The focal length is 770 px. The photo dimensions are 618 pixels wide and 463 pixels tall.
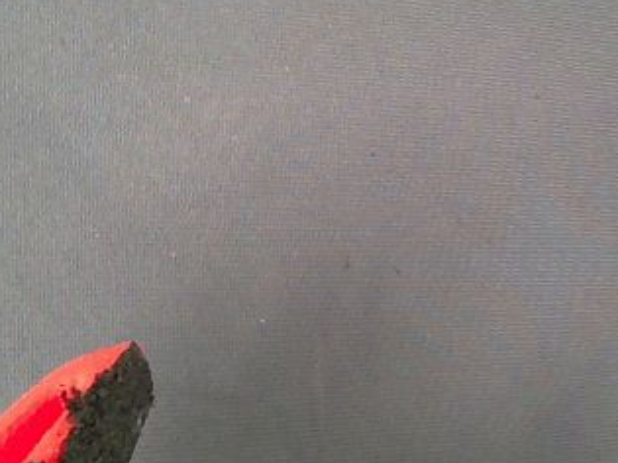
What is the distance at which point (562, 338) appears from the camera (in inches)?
7.83

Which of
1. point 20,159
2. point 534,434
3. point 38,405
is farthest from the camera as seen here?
point 534,434

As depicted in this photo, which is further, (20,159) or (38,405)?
(20,159)

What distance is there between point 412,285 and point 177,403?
0.06 meters

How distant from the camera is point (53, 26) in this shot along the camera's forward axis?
0.583 feet

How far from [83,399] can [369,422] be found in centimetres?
11.2

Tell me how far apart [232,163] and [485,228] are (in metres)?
0.07

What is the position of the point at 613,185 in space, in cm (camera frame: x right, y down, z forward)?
(8.5, -1.3, 20.3)

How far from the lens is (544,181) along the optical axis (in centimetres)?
19.9

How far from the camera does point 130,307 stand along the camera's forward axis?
0.589ft

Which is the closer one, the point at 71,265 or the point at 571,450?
the point at 71,265

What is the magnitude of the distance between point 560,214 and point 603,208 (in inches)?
0.54

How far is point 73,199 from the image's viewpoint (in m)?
0.18

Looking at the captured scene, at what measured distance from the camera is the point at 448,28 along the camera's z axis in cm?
19.5

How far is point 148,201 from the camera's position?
7.12 inches

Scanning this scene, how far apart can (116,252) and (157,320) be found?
18mm

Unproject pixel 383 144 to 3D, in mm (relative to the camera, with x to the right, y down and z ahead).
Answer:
(19, -22, 191)

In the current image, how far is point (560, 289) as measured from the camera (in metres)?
0.20

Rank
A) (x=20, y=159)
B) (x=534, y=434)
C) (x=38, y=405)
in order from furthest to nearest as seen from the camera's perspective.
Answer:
(x=534, y=434)
(x=20, y=159)
(x=38, y=405)

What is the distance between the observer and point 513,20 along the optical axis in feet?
0.65

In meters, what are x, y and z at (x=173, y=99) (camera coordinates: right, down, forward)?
(-0.030, -0.031, 0.182)

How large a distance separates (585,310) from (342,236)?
71 mm

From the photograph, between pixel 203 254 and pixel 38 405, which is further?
pixel 203 254
